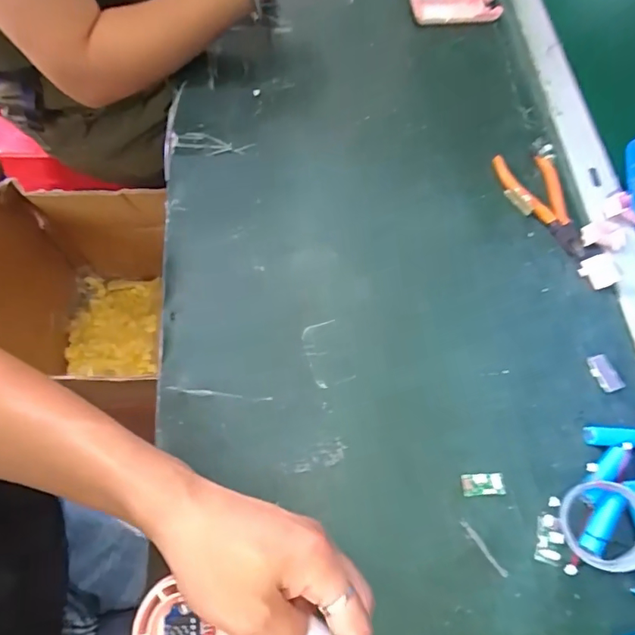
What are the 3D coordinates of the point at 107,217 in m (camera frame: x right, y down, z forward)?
(-0.354, -0.168, 0.798)

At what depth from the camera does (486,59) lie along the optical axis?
0.508 metres

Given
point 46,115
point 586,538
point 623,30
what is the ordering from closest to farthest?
point 586,538 → point 46,115 → point 623,30

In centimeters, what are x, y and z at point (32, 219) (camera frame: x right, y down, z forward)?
(-49.0, -16.9, 81.7)

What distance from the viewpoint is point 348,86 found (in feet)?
1.627

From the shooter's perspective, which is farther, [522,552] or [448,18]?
[448,18]

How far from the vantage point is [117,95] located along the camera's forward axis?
0.490 m

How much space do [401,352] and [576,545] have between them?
7.20 inches

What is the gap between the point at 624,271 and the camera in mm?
420

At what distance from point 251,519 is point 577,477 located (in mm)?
250

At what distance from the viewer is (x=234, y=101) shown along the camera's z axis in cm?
47.3

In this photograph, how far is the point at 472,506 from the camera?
0.348 metres

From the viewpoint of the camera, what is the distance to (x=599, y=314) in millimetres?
412

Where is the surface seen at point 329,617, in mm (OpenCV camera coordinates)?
(6, 159, 252)

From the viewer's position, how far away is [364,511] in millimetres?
343

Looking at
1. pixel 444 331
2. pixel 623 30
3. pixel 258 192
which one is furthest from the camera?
pixel 623 30

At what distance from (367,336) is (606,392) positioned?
19.7 centimetres

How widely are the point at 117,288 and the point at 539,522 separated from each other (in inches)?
35.91

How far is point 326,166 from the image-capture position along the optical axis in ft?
1.519

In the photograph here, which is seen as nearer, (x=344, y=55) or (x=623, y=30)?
(x=344, y=55)

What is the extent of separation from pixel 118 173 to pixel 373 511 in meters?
0.634

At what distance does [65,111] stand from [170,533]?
62.4 centimetres

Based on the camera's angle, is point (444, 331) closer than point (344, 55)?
Yes
